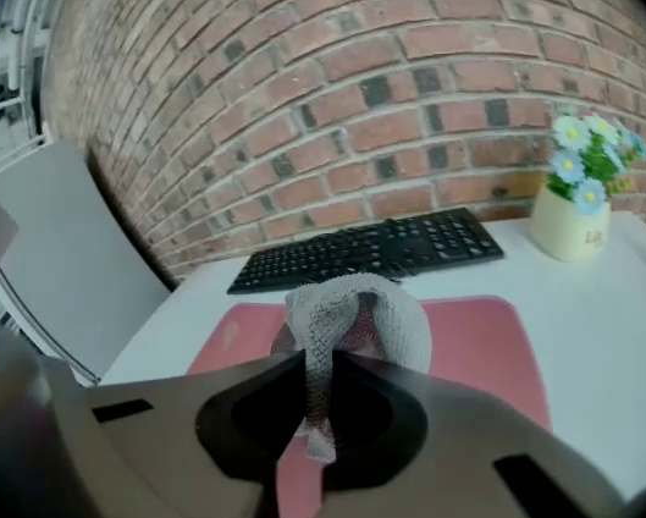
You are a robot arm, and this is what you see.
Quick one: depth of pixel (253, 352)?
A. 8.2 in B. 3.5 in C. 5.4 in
A
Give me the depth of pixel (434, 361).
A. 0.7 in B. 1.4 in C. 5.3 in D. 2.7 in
C
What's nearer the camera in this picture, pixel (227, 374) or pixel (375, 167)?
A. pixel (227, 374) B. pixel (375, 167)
A
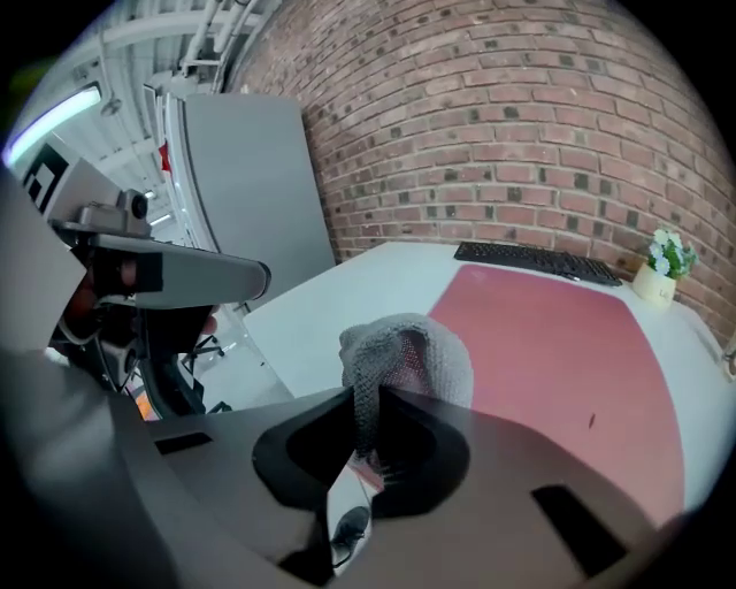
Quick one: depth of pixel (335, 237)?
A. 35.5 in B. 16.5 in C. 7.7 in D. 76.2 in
A
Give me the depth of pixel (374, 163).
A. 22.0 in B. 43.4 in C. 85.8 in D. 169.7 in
A
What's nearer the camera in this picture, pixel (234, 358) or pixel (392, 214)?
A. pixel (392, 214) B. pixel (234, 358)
A
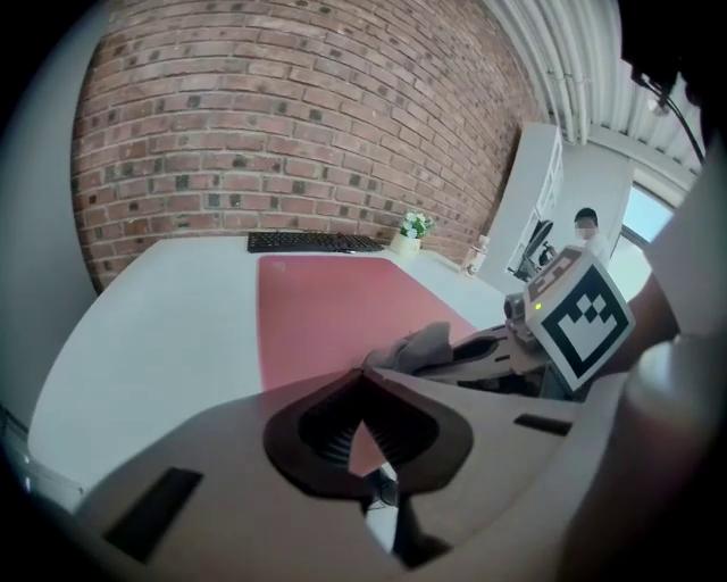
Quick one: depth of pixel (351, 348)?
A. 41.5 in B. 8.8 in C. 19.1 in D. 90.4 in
B
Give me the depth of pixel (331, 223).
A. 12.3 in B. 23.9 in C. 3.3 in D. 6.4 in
B
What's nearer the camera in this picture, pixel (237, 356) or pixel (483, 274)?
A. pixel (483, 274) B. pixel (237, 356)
B
